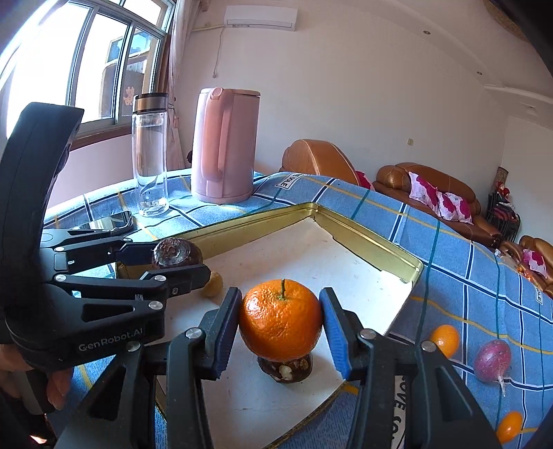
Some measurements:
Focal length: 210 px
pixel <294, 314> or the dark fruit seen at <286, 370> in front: pixel <294, 314>
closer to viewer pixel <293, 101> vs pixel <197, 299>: pixel <197, 299>
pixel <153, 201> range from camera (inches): 12.7
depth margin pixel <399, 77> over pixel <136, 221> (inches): 56.4
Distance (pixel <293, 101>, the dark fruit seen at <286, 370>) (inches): 96.5
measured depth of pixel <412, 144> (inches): 85.8
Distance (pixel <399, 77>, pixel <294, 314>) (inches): 118.2
